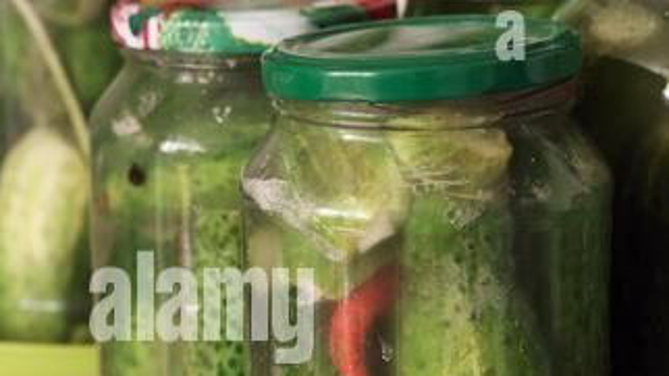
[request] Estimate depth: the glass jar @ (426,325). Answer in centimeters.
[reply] 78.3 centimeters
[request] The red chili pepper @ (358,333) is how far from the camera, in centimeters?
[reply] 78.9 centimeters
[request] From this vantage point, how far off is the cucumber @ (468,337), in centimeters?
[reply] 78.3 centimeters
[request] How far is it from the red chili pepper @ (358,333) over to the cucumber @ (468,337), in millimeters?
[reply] 30 millimeters
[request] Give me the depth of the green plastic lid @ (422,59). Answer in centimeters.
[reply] 76.6 centimeters
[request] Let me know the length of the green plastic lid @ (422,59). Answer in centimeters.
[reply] 8.5 centimeters
